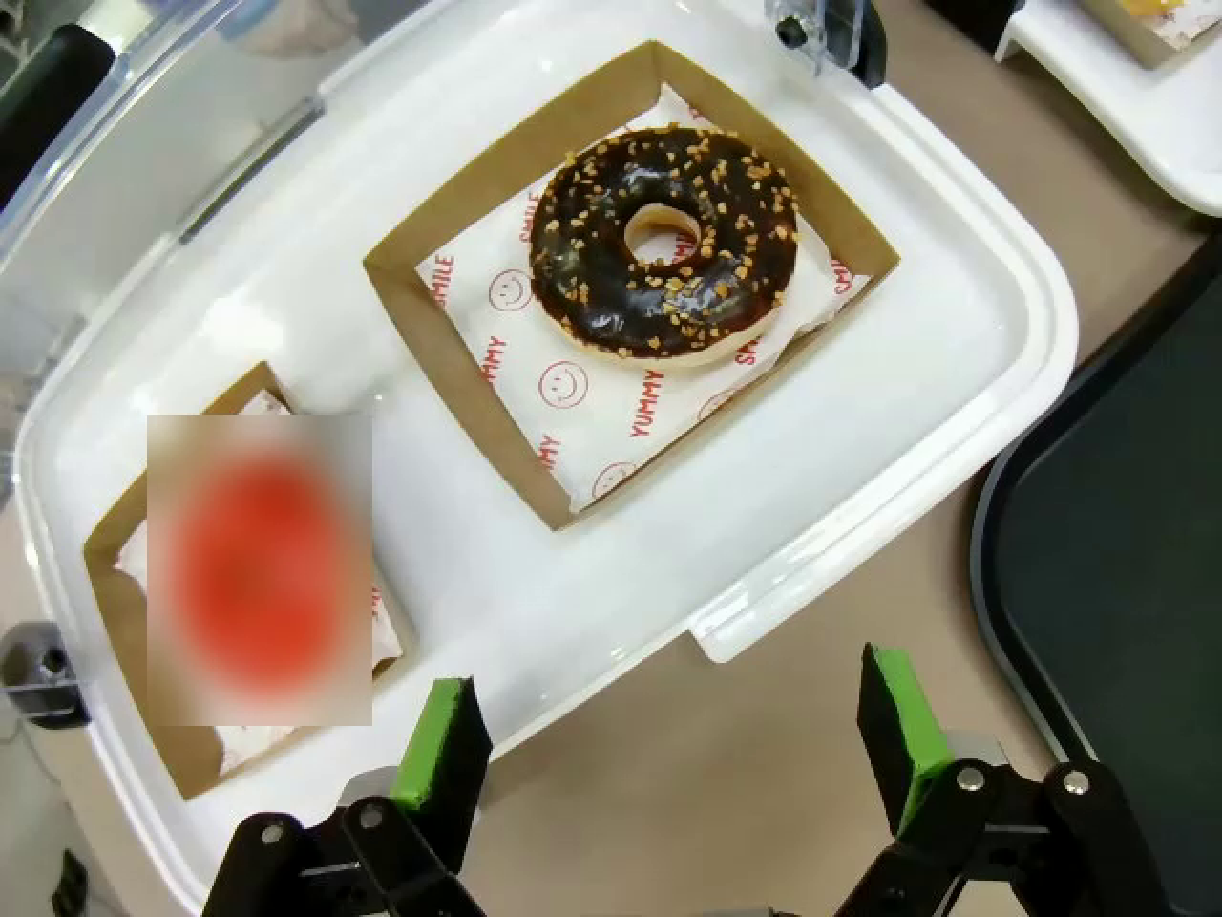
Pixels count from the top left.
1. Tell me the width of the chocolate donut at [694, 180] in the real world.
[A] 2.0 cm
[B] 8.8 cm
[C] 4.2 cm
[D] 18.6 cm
B
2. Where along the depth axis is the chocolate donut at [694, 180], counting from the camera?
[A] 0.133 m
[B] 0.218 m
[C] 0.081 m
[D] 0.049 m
B
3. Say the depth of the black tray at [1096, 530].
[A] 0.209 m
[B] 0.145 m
A
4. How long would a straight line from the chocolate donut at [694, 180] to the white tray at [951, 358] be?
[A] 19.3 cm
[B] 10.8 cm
B
